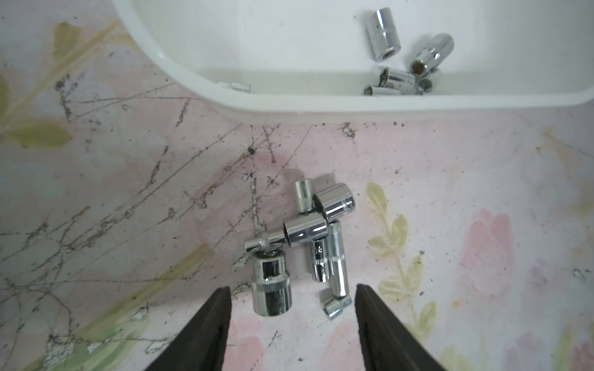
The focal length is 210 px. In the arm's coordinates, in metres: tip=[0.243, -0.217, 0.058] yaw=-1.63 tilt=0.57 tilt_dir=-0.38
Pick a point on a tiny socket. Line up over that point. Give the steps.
Tiny socket: pixel (333, 309)
Where the gripper would land: (285, 277)
Gap right in the image ≈ 0.034 m
Gap up in the image ≈ -0.025 m
Image right, in the arm's axes = (cos(yaw), sin(yaw)) = (cos(-1.63), sin(-1.63)) = (-0.059, -0.998)
Image up, in the arm's axes = (-sin(yaw), cos(yaw)) = (0.998, -0.059)
Move = gap right × image right + gap up × image up = 0.034 × (-0.059, -0.998) + (-0.025) × (0.998, -0.059) = (-0.027, -0.032) m
Target = tip + move = (0.243, -0.217) + (-0.027, -0.032) = (0.216, -0.249) m
Length of the move = √((-0.027)² + (-0.032)²) = 0.042 m
Lined up before the move (within 0.02 m)? 0.042 ≥ 0.02, so no
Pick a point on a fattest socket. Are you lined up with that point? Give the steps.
Fattest socket: pixel (271, 282)
Where the gripper would land: (285, 277)
Gap right in the image ≈ -0.008 m
Gap up in the image ≈ -0.002 m
Image right, in the arm's axes = (cos(yaw), sin(yaw)) = (cos(-1.63), sin(-1.63)) = (-0.059, -0.998)
Image up, in the arm's axes = (-sin(yaw), cos(yaw)) = (0.998, -0.059)
Move = gap right × image right + gap up × image up = -0.008 × (-0.059, -0.998) + (-0.002) × (0.998, -0.059) = (-0.002, 0.008) m
Target = tip + move = (0.243, -0.217) + (-0.002, 0.008) = (0.241, -0.209) m
Length of the move = √((-0.002)² + 0.008²) = 0.008 m
Lined up (within 0.02 m)? 0.008 < 0.02, so yes
